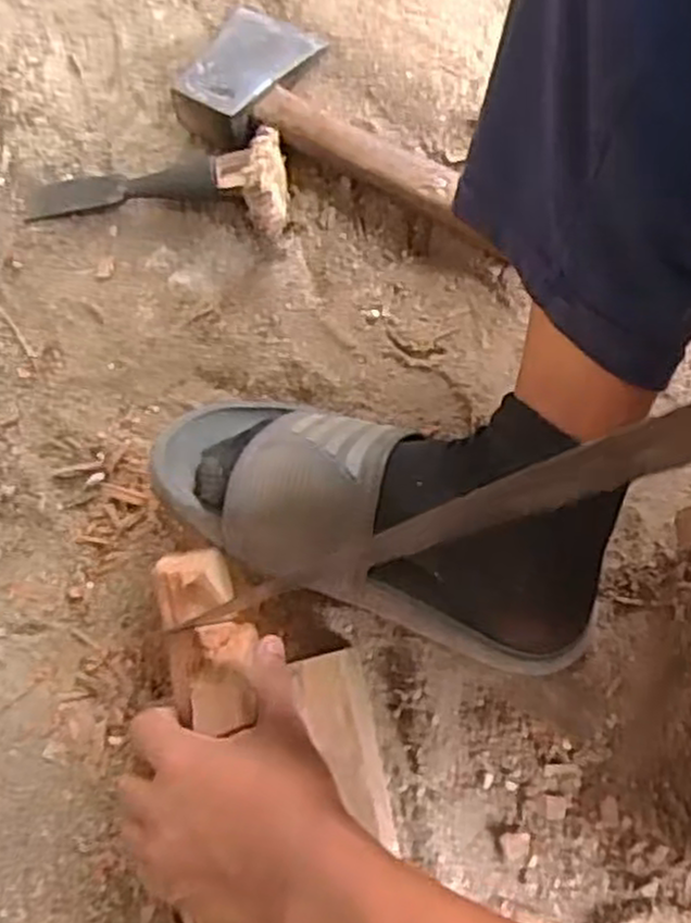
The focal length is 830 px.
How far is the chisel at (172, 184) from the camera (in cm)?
56.6
